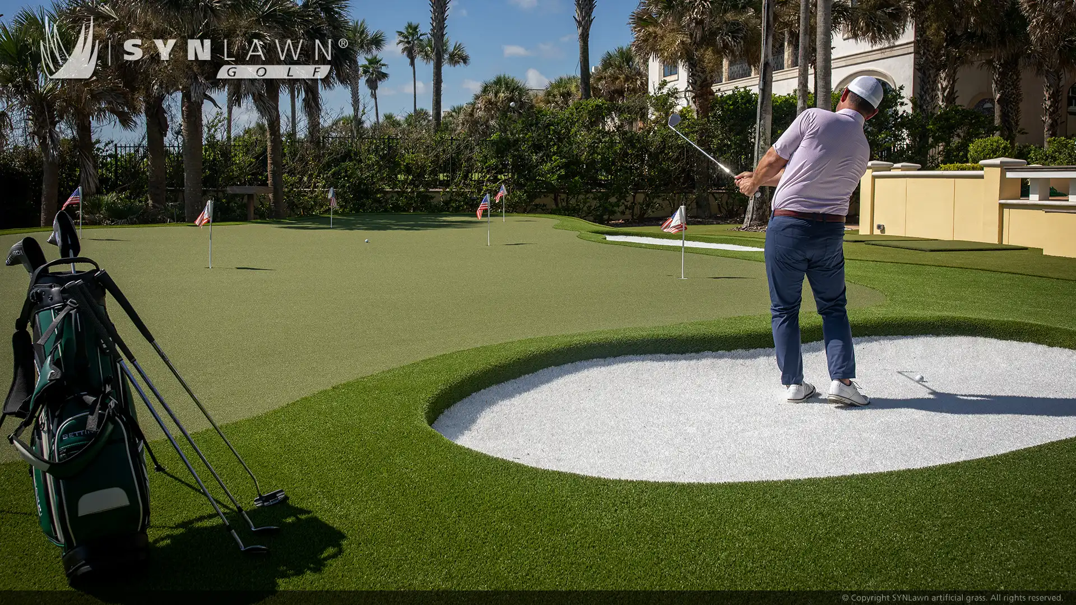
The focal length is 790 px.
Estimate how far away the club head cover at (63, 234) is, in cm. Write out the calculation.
Edge pixels: (60, 210), (75, 256)
Physical size ≈ 18.7 cm
Size in pixels = √((75 - 60)² + (256 - 210)²) = 48 px
Distance from the camera = focal length · physical size / size in pixels = 790 · 18.7 / 48 = 307.8 cm
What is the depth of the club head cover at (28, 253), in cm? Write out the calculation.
Edge pixels: (6, 265), (37, 241)
Physical size ≈ 14.7 cm
Size in pixels = √((37 - 6)² + (265 - 241)²) = 39 px
Distance from the camera = focal length · physical size / size in pixels = 790 · 14.7 / 39 = 297.8 cm
